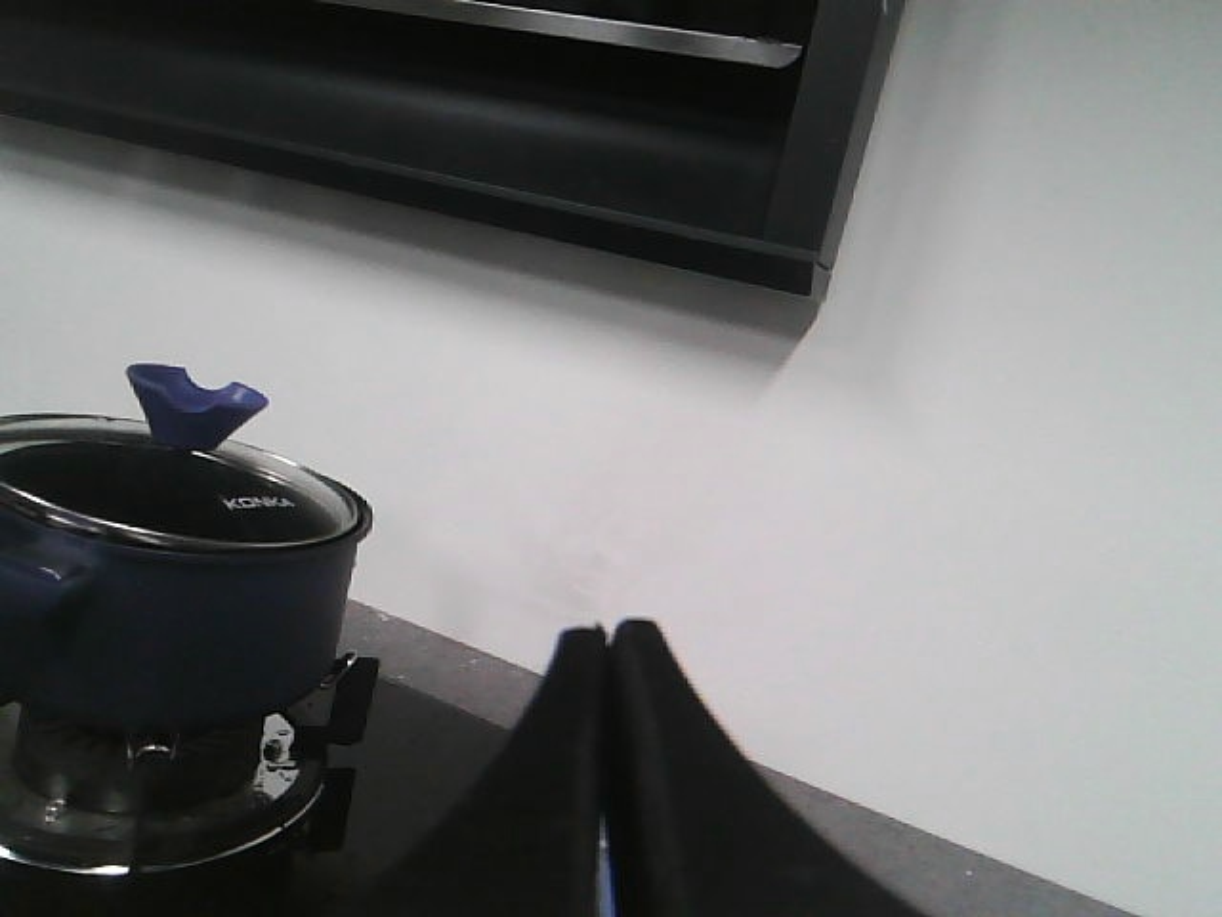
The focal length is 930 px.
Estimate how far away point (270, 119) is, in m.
0.699
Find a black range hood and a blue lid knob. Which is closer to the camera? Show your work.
Black range hood: pixel (673, 132), depth ≈ 59.7 cm
Blue lid knob: pixel (188, 415), depth ≈ 42.6 cm
Compare the depths: 42.6 < 59.7
Closer to the camera: blue lid knob
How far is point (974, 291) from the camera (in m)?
0.562
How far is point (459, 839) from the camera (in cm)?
6.6
